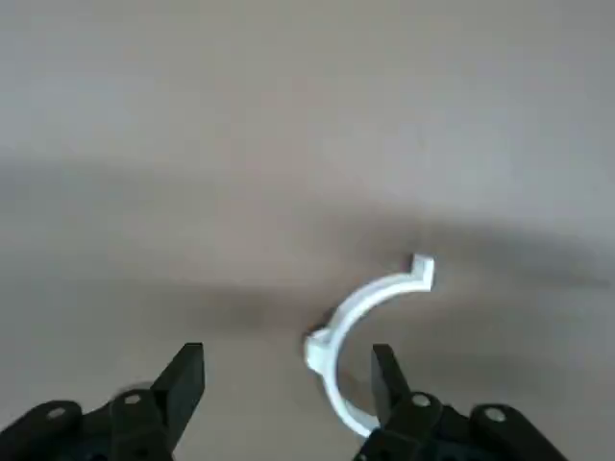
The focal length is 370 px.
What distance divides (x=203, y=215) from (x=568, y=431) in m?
0.341

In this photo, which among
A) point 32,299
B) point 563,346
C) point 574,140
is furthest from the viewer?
point 563,346

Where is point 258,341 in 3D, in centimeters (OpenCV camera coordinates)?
(-3.7, 7.6, 26.8)

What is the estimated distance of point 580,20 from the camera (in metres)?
0.256

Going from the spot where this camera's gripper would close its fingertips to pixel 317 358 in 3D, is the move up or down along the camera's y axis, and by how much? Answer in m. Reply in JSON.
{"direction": "down", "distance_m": 0.035}

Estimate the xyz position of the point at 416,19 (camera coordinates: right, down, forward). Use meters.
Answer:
(0.071, -0.143, 0.244)

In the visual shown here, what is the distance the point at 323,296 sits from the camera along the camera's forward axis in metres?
0.267

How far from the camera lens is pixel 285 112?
9.67 inches

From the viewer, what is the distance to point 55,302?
0.248 metres

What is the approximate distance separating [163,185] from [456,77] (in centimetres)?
21.0

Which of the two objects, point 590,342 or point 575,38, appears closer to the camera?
point 575,38

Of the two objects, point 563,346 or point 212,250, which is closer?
point 212,250

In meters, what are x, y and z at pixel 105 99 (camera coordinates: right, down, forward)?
(-0.128, -0.086, 0.233)

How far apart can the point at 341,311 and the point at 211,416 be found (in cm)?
12.4

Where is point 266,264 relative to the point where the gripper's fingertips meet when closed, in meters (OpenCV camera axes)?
(-0.021, -0.031, 0.104)

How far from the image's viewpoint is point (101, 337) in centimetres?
25.5

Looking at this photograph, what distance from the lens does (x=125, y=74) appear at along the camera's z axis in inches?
9.12

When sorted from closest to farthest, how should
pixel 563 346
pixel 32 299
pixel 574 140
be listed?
pixel 32 299, pixel 574 140, pixel 563 346

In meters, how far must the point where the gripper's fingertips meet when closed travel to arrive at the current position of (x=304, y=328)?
0.115

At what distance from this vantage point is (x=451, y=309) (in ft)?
0.915

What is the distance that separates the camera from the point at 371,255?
266 millimetres

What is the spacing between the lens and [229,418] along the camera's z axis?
0.275m

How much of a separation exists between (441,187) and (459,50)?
0.093m

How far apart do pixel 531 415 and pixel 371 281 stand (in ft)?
0.591

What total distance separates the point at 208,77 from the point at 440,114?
0.157 metres

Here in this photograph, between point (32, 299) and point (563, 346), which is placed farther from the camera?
point (563, 346)

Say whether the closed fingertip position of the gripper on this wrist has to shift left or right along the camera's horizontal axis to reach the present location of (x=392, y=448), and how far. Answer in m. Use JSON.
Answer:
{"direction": "right", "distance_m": 0.025}
